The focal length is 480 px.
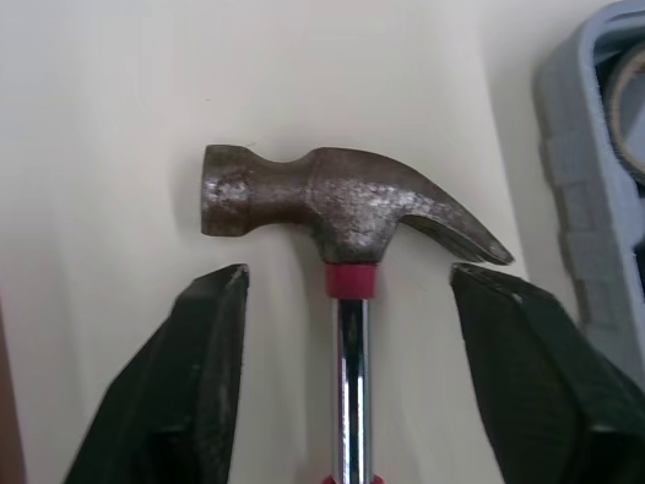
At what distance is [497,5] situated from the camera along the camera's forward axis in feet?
0.43

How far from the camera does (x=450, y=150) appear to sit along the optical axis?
0.13m

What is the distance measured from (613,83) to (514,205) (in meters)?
0.04

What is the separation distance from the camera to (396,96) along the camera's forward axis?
12.5 cm

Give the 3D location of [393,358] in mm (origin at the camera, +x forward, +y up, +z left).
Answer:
(122, -29, -18)

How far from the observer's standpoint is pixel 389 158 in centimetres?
11.2

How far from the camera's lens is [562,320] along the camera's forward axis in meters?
0.07

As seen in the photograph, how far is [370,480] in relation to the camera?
0.363ft

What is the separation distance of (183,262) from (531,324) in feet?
0.25

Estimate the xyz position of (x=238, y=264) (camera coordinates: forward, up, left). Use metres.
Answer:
(0.116, -0.005, 0.020)

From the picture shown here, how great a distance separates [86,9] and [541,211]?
127 millimetres

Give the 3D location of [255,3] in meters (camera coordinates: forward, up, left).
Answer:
(0.119, 0.060, 0.017)

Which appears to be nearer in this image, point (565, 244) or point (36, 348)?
point (36, 348)

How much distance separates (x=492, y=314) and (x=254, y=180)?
2.20 inches

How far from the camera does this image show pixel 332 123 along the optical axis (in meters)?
0.12

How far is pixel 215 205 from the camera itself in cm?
10.6

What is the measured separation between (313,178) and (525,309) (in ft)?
0.17

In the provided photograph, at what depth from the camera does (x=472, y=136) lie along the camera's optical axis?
128 mm

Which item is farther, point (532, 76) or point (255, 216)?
point (532, 76)

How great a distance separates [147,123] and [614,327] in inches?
4.97
